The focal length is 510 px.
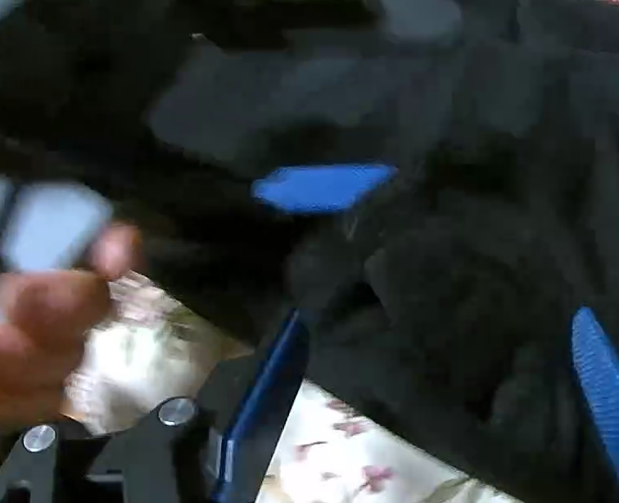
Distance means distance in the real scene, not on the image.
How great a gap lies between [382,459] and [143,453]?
0.335 ft

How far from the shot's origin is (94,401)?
27.5 cm

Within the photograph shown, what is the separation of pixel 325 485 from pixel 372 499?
0.020 metres

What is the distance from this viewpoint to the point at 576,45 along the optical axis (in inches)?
7.22

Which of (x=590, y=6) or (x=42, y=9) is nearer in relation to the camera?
(x=42, y=9)

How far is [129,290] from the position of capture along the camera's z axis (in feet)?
0.968

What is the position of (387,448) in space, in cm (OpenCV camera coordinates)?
(2.3, 6.6, 15.8)

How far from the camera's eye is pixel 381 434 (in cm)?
16.1

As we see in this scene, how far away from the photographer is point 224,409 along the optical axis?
8.7 centimetres

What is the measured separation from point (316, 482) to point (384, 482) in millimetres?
27

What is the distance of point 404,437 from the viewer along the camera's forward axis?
0.506ft

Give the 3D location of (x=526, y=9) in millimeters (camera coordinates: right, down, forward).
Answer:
(103, -119, 210)

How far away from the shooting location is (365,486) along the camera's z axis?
0.155 metres

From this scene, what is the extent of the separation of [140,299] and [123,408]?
64 millimetres

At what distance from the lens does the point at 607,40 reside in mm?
175

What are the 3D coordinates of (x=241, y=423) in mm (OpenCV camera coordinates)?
(-13, 30, 84)

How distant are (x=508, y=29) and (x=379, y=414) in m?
0.185

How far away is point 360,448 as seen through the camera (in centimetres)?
16.3
